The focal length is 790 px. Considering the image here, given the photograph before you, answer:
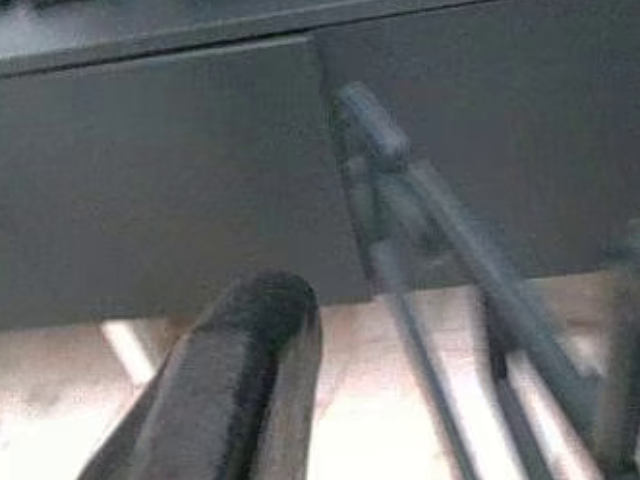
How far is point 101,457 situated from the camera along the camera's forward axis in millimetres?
64

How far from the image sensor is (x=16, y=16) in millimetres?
802

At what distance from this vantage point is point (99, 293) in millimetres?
927

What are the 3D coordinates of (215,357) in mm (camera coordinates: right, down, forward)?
(-10, 11, 71)

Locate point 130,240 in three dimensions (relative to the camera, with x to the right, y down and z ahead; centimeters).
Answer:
(-20.7, 0.1, 86.9)

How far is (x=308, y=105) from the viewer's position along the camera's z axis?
2.417 feet

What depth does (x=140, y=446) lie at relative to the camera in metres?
0.063

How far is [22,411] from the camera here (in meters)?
1.156

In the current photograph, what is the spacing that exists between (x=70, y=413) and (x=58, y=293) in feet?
0.925

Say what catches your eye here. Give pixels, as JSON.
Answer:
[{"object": "thin black wire hanger", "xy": [528, 446]}]

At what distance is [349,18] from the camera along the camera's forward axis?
2.207ft

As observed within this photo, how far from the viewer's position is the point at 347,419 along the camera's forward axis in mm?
1023
